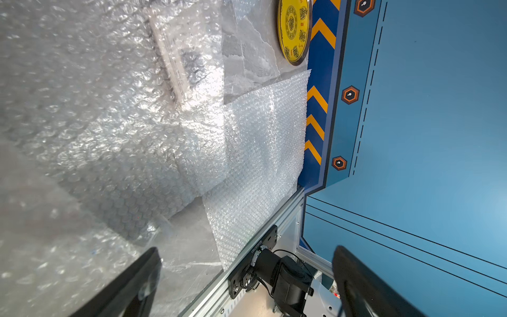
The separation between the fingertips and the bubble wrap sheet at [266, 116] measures 300 mm.
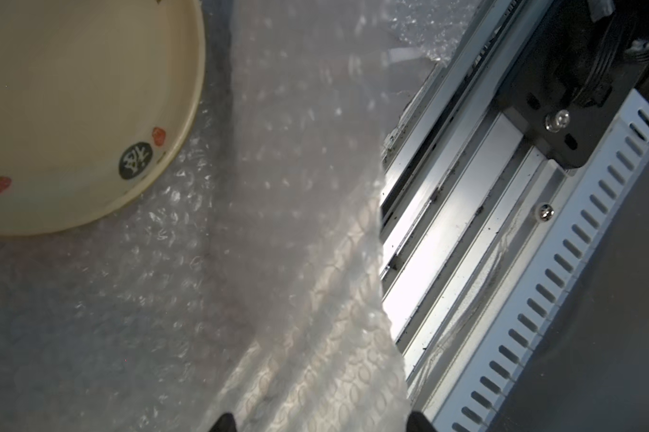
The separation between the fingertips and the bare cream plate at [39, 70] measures 180 mm.
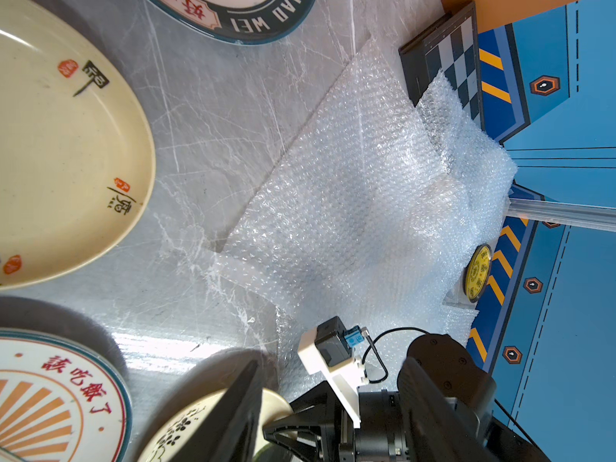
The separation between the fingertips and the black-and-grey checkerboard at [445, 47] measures 423 mm.
